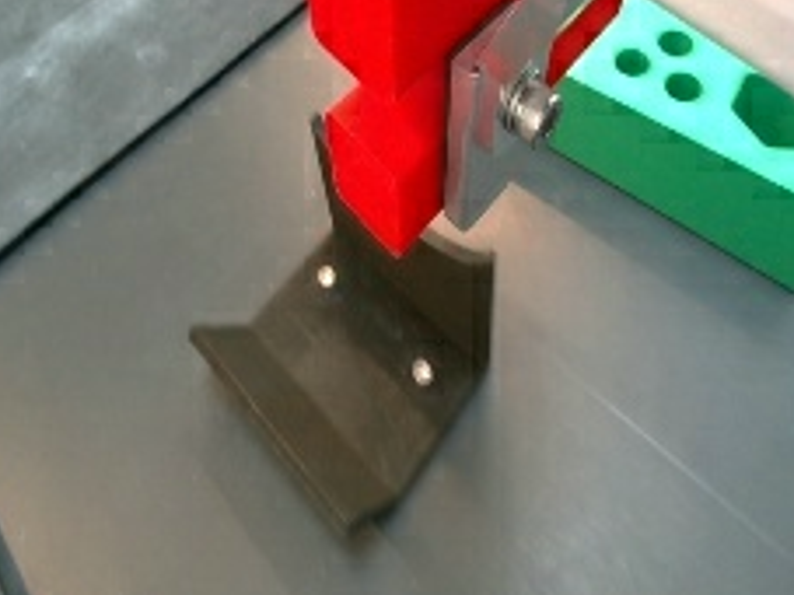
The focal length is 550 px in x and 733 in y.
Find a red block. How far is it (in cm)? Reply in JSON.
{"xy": [386, 155], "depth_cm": 12.3}
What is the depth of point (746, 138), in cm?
29.5
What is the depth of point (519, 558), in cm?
25.3
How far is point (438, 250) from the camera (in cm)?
26.5
